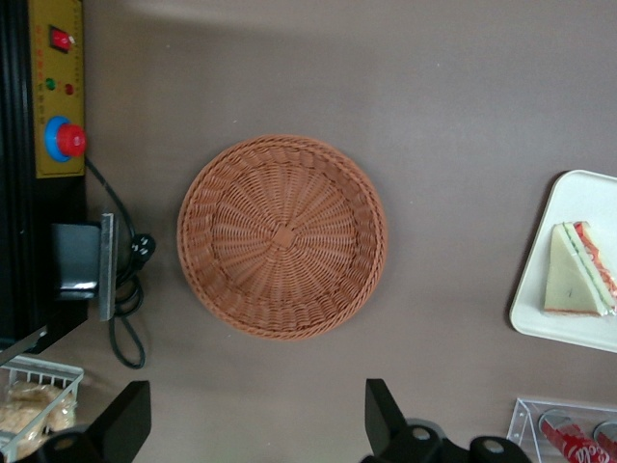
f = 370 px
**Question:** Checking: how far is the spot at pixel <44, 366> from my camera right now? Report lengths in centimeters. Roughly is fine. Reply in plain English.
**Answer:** From the viewpoint of this photo, the spot at pixel <44, 366> is 60 cm away.

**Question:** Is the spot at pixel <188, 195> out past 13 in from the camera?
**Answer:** yes

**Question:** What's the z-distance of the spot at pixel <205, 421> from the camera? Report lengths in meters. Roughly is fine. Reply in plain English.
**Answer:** The z-distance from the camera to the spot at pixel <205, 421> is 0.64 m.

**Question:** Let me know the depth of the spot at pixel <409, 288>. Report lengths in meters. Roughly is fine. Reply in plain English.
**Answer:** The camera sees the spot at pixel <409, 288> at a depth of 0.59 m.

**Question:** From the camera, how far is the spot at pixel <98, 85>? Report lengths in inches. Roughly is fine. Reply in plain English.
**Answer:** The estimated depth of the spot at pixel <98, 85> from the camera is 21 in.

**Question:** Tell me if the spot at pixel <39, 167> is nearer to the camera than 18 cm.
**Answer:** no

